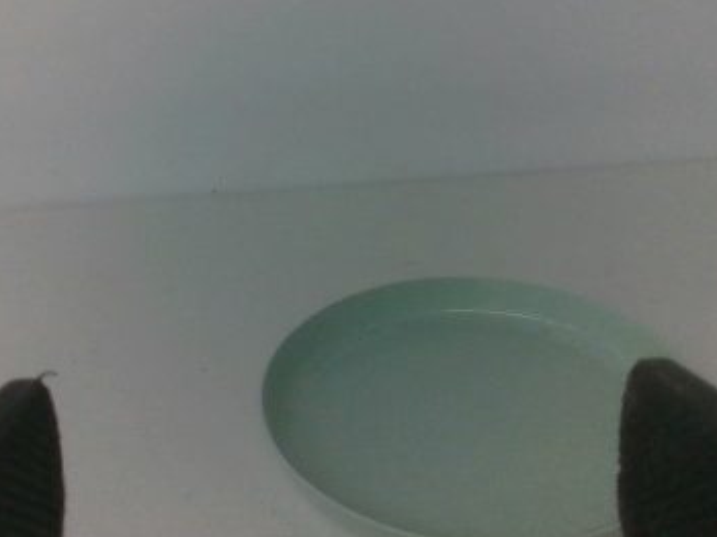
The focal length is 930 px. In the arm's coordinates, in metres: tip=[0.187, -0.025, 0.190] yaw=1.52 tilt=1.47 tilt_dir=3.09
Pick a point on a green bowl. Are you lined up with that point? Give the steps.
Green bowl: pixel (461, 410)
Where the gripper would land if it went straight down: below the image
Gap right in the image ≈ 0.064 m
Gap up in the image ≈ 0.238 m
Image right, in the arm's axes = (cos(yaw), sin(yaw)) = (cos(1.52), sin(1.52)) = (0.051, 0.999)
Image up, in the arm's axes = (-sin(yaw), cos(yaw)) = (-0.999, 0.051)
Move = gap right * image right + gap up * image up = 0.064 * (0.051, 0.999) + 0.238 * (-0.999, 0.051) = (-0.234, 0.076) m
Target = tip + move = (0.187, -0.025) + (-0.234, 0.076) = (-0.047, 0.051) m
Length of the move = sqrt((-0.234)^2 + 0.076^2) = 0.246 m
Lined up (within 0.02 m)? 0.246 >= 0.02, so no
